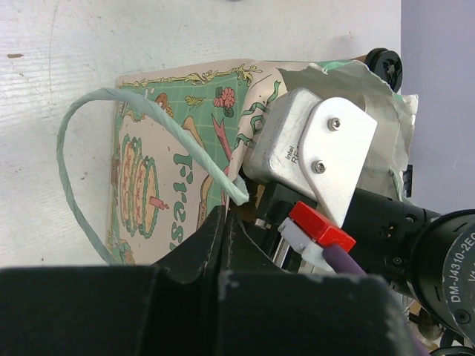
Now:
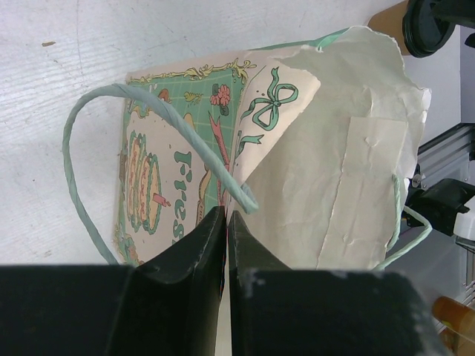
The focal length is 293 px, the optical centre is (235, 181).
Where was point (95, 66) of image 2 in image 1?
[66, 84]
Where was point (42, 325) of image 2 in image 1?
on the gripper
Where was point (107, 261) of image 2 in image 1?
hidden
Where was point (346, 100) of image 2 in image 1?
hidden
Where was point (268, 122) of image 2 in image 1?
moved
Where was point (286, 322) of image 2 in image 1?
on the gripper
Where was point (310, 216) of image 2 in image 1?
hidden
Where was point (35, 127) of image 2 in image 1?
out of view
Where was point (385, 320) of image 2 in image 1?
on the gripper
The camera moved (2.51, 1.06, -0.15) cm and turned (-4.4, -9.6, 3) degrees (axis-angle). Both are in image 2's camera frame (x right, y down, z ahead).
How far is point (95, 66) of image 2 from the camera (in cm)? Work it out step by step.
Match in image 1: (66, 84)
Lens distortion: small
Without the rotation = (66, 84) rotated by (4.4, 9.6, -3) degrees = (118, 74)
Disparity in x = 118 - 95 = 23 px
Pixels from centre = 118 - 235 = -117 px
Depth = (focal length · move right - pixels from centre · move ahead) / disparity = (293 · 2.51 - (-117) · (-0.15)) / 23 = (735.43 - 17.55) / 23 = 717.88 / 23 = 31.2 cm
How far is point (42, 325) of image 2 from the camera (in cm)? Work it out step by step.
Match in image 1: it moves with the camera, so can't triangulate
Depth ≈ 3.0 cm
